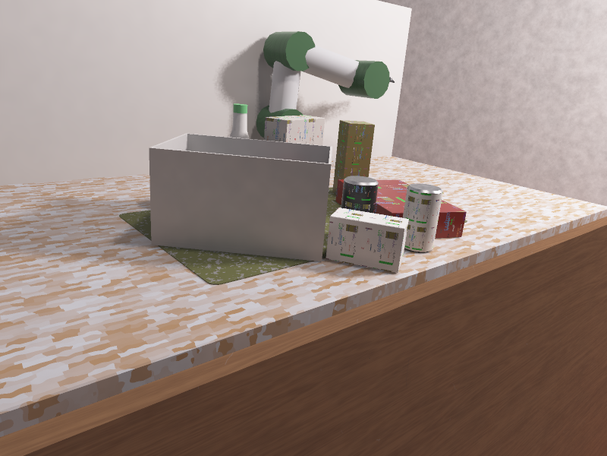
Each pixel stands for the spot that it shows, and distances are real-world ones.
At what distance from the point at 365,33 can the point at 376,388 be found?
1.545 metres

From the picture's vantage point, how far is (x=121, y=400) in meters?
0.278

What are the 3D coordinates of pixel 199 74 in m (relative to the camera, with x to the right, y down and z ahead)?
(-0.297, -0.439, 1.351)

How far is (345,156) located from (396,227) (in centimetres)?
46.7

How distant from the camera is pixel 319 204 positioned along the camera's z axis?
30.83 inches

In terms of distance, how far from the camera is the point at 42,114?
1124 millimetres

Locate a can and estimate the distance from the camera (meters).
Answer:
(422,216), 0.871 meters

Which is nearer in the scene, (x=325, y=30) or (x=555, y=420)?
(x=555, y=420)

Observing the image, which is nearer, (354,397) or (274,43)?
(354,397)

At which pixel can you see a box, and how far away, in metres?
(353, 150), 1.197 metres

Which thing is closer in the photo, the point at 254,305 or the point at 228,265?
the point at 254,305

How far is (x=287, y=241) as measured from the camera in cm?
80.7

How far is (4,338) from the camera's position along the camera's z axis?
0.529 metres

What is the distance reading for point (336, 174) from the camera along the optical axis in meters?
1.262

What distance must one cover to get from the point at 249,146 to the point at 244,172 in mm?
198

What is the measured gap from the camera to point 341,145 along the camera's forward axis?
122.7 centimetres

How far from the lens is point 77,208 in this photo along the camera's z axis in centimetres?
99.1

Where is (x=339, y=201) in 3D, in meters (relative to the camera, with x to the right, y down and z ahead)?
(0.091, -0.068, 1.183)

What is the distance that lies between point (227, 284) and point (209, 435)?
0.396 m
